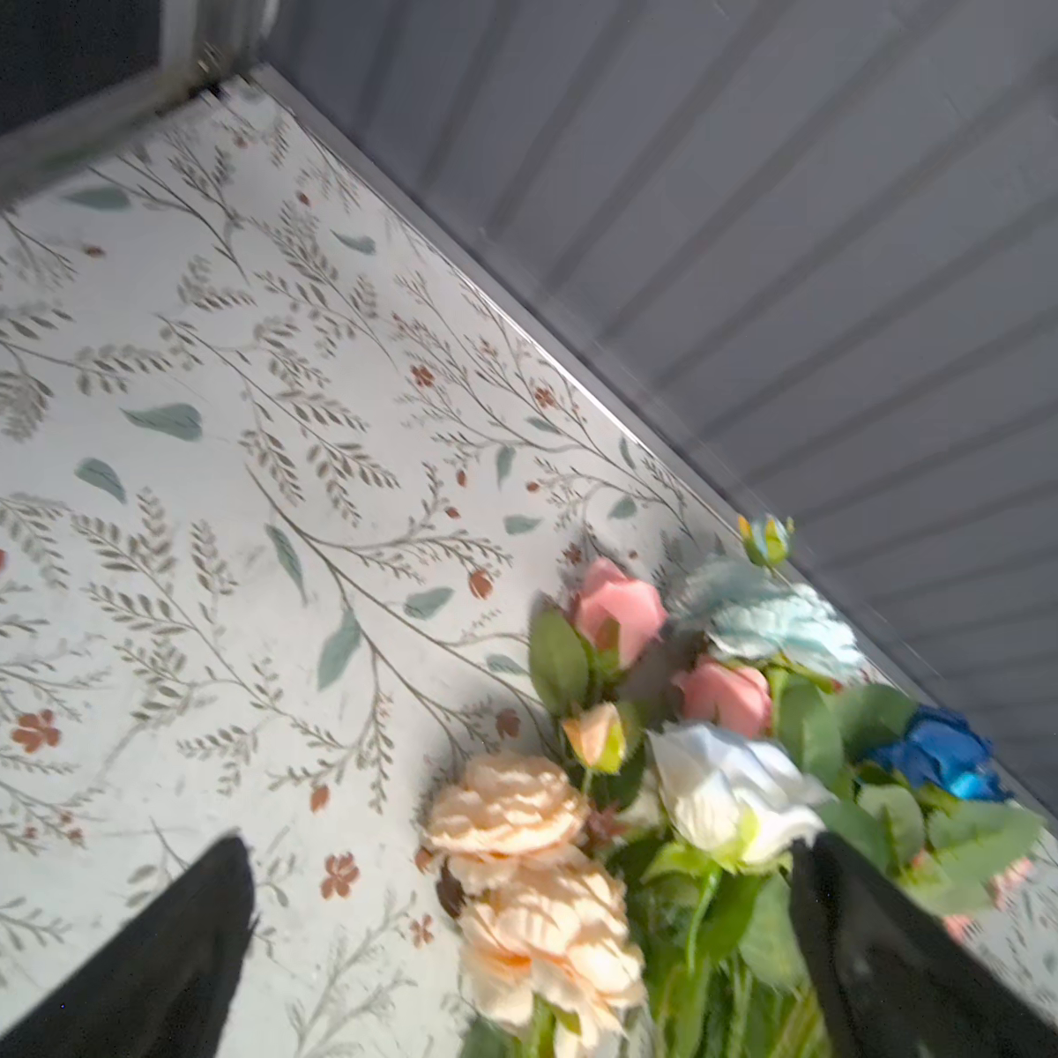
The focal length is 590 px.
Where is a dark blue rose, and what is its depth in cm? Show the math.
Location: (939, 755)
Endpoints: (933, 784), (969, 724)
Size in the image = sqrt((969 - 933)**2 + (784 - 724)**2) = 70 px
Actual size ~ 3.4 cm
Depth = focal length * actual size / size in the image = 590 * 3.4 / 70 = 28.7 cm
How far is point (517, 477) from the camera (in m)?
0.38
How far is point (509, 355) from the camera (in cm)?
41.6
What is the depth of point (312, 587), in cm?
29.3
